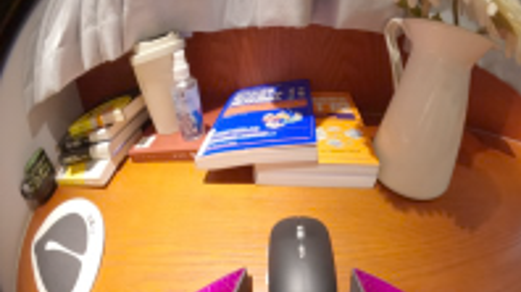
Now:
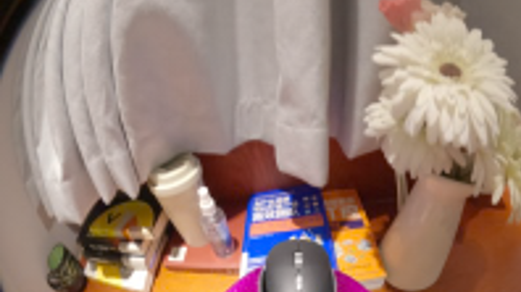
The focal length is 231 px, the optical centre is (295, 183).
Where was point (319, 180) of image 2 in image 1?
[296, 19]
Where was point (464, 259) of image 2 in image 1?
[474, 184]
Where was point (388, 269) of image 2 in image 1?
[381, 160]
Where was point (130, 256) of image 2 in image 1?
[97, 143]
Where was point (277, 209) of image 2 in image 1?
[259, 96]
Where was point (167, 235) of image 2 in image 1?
[141, 129]
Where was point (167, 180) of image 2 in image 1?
[147, 46]
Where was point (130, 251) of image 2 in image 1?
[98, 137]
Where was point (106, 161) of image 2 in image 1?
[99, 29]
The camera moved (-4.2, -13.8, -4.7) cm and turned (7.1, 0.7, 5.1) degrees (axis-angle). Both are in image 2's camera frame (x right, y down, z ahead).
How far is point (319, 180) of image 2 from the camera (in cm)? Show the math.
In image 1: (296, 19)
Lens distortion: too large to triangulate
Estimated depth ≈ 25.7 cm
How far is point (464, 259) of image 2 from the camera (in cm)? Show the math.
In image 1: (474, 184)
Lens distortion: too large to triangulate
Estimated depth ≈ 34.3 cm
